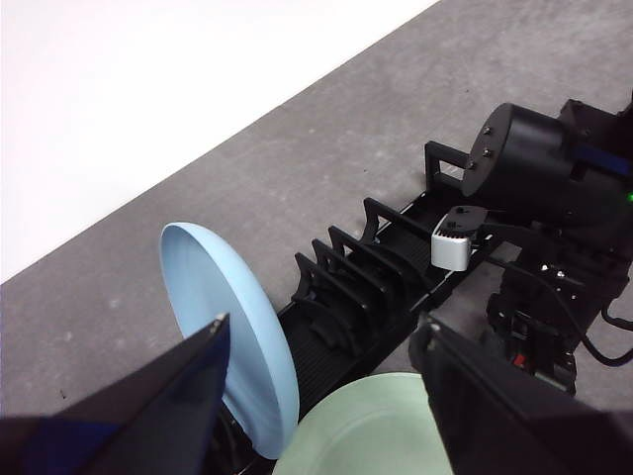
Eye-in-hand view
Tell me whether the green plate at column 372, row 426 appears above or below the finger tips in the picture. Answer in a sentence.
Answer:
In the picture, the green plate at column 372, row 426 is below the finger tips.
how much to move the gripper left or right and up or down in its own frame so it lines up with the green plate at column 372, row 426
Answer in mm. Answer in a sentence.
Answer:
It's 42mm to the right and 218mm down in the gripper's frame.
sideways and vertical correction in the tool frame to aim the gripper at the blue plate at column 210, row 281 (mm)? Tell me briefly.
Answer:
It's 103mm to the left and 108mm down.
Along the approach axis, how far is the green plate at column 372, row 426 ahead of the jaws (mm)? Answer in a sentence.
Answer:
Depth-wise, along the approach, the green plate at column 372, row 426 lies in front of the fingers by 194mm.
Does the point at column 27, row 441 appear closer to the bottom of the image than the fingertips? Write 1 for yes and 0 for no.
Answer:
1.
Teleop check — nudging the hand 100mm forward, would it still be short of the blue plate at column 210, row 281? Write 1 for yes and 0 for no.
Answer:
1
